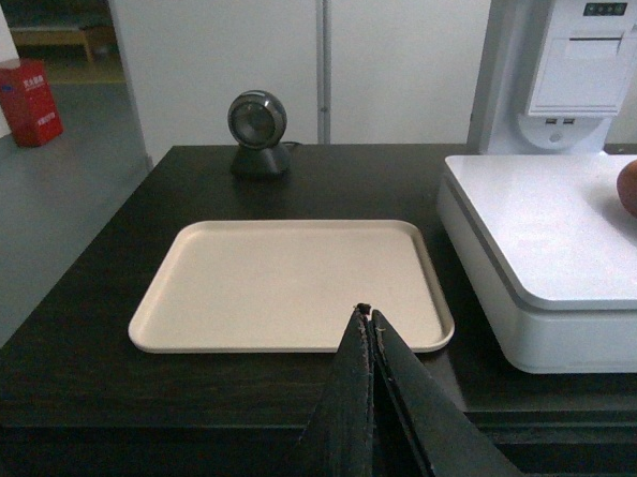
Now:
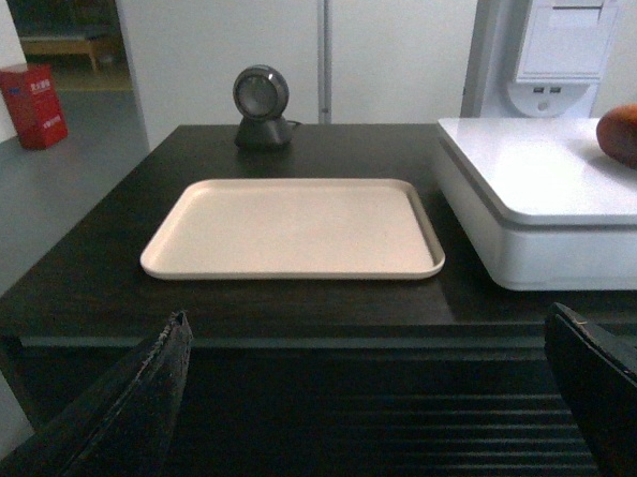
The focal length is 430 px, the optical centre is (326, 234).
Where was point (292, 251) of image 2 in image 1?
[291, 314]
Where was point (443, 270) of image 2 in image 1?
[452, 340]
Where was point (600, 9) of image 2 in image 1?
[619, 40]
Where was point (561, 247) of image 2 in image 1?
[582, 332]
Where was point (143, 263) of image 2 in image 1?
[131, 332]
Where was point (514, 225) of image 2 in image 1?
[531, 308]
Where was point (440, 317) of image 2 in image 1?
[450, 402]
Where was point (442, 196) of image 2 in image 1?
[448, 241]
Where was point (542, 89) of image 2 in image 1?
[554, 120]
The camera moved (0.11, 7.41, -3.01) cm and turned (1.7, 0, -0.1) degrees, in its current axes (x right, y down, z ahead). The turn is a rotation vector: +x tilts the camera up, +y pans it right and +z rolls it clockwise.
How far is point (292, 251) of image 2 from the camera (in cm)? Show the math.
Same point in image 1: (291, 314)
Lens distortion: small
Corrected for the turn = (291, 314) rotated by (-1.7, 0, 0.1) degrees = (291, 327)
Disparity in y = 327 − 251 = 76 px
Pixels from centre = 327 − 234 = 93 px
Depth = (focal length × move down − pixels from centre × move ahead) ÷ disparity = (430 × 7.41 − 93 × (-3.01)) ÷ 76 = (3186.3 − (-279.93)) ÷ 76 = 3466.23 ÷ 76 = 45.6 cm
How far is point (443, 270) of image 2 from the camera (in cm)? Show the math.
Same point in image 1: (452, 340)
Lens distortion: small
Corrected for the turn = (452, 340) rotated by (-1.7, 0, 0.1) degrees = (453, 354)
Disparity in y = 354 − 270 = 84 px
Pixels from centre = 354 − 234 = 120 px
Depth = (focal length × move down − pixels from centre × move ahead) ÷ disparity = (430 × 7.41 − 120 × (-3.01)) ÷ 84 = (3186.3 − (-361.2)) ÷ 84 = 3547.5 ÷ 84 = 42.2 cm
